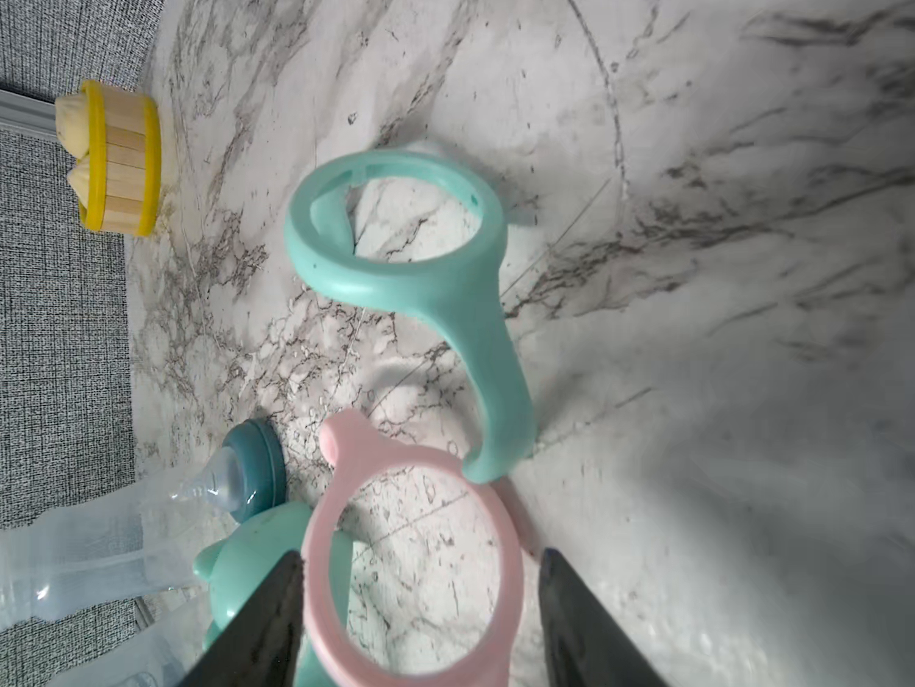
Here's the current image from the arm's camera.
With 46 millimeters more along my pointing direction, would I still be short of the pink looped plastic handle seen at <507, 573>?
Answer:
No.
Must the jaws be moved left so they line up with the pink looped plastic handle seen at <507, 573>?
Answer:
No.
